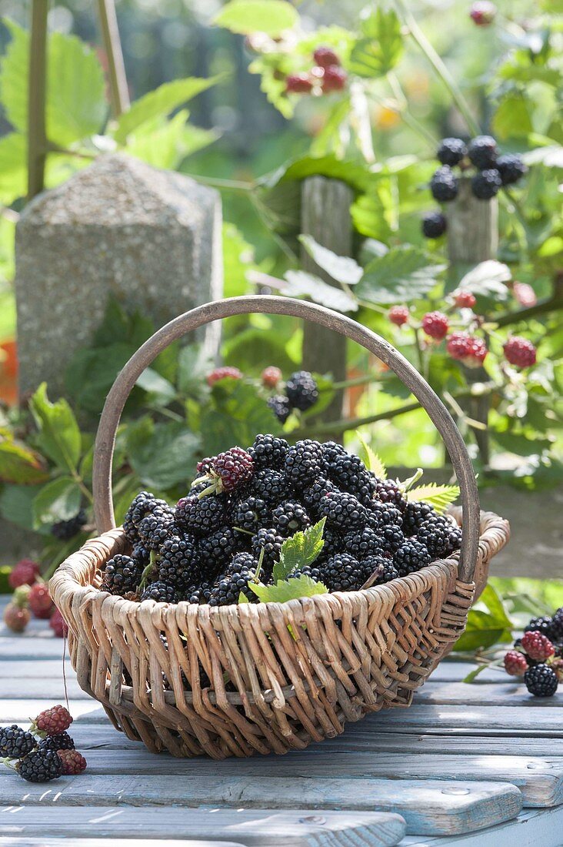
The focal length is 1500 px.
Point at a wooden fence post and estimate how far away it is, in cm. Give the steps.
Pixel: (467, 256)
Edge pixels: (467, 177), (484, 464)
Span in pixels = sqrt((484 - 467)**2 + (464 - 177)**2) = 288 px
Real span ~ 25.3 cm
Distance from the camera = focal length * real span / span in pixels = 1500 * 25.3 / 288 = 131.8 cm
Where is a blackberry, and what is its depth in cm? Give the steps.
Pixel: (181, 561)
Edge pixels: (178, 590), (182, 533)
Span in pixels = sqrt((182 - 178)**2 + (590 - 533)**2) = 57 px
Real span ~ 3.1 cm
Distance from the camera = focal length * real span / span in pixels = 1500 * 3.1 / 57 = 81.6 cm
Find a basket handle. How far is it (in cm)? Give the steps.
Pixel: (326, 322)
Edge pixels: (119, 373), (458, 430)
Span in pixels = sqrt((458 - 119)**2 + (430 - 373)**2) = 344 px
Real span ~ 19.8 cm
Distance from the camera = focal length * real span / span in pixels = 1500 * 19.8 / 344 = 86.3 cm
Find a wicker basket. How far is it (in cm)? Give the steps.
Pixel: (267, 642)
Edge pixels: (84, 689), (490, 513)
Span in pixels = sqrt((490 - 84)**2 + (689 - 513)**2) = 443 px
Real span ~ 23.7 cm
Distance from the camera = focal length * real span / span in pixels = 1500 * 23.7 / 443 = 80.2 cm
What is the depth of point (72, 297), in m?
1.299
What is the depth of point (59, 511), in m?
1.154
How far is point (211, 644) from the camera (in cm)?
77.0
